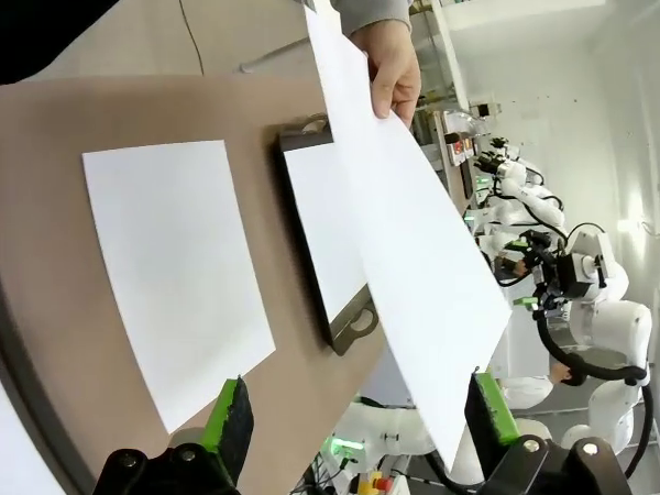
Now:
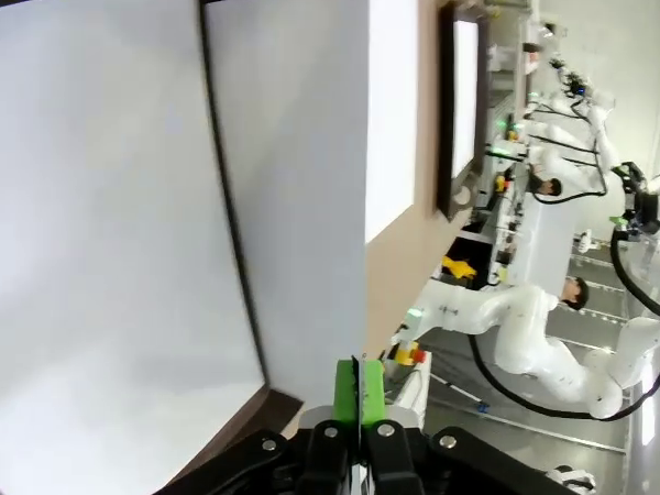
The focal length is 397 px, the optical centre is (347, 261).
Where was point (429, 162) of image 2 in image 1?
[294, 302]
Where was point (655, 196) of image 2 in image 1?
[569, 256]
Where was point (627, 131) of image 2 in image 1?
[584, 185]
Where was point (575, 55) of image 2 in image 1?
[515, 127]
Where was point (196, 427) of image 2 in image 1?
out of view
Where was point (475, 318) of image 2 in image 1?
[422, 437]
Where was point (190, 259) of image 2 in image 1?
out of view
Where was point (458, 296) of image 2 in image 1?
[397, 420]
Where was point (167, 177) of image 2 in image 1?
out of view
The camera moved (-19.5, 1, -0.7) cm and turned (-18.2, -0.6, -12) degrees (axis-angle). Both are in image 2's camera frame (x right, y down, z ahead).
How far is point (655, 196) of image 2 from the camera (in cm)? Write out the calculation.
In image 1: (569, 256)
Lens distortion: too large to triangulate
Depth by eye ≈ 59.2 cm
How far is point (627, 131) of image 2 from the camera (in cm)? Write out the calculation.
In image 1: (584, 185)
Lens distortion: too large to triangulate
Depth by eye ≈ 415.8 cm
